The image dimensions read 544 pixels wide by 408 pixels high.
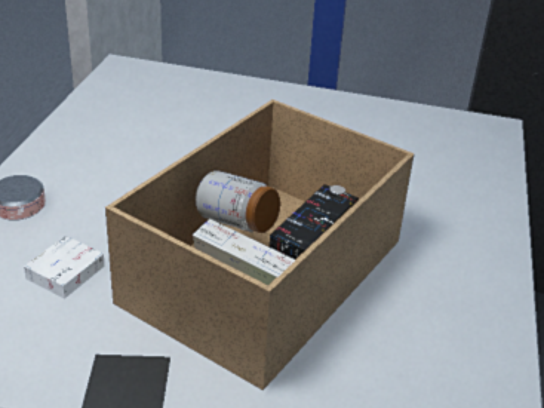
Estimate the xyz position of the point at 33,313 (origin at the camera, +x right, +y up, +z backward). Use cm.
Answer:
(-32.8, -15.1, -109.7)

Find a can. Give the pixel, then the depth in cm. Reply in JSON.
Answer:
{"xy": [17, 198], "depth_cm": 125.0}

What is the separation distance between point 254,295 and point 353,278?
257mm

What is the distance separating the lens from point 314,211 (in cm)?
114.4

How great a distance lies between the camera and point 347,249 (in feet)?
3.528

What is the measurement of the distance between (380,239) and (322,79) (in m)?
1.328

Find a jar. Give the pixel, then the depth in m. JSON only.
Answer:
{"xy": [237, 202], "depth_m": 1.078}

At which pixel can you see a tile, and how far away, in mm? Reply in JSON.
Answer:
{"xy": [126, 387], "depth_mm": 997}

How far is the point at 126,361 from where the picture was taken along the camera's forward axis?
1032 mm

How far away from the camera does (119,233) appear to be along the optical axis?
3.374ft

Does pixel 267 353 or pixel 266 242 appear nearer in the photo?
pixel 267 353

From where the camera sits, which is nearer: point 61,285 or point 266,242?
point 61,285

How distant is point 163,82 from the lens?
1662 mm

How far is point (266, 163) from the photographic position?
1.331 meters

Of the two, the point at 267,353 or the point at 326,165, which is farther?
the point at 326,165

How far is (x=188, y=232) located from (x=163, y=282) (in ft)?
0.632

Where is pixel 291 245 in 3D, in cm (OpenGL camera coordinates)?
(2.7, -5.7, -108.4)

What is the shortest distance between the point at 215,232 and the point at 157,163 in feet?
1.118

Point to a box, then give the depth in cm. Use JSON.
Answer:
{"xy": [64, 266], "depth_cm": 113.9}

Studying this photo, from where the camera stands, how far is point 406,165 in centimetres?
115.5

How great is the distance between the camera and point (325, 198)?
3.846ft
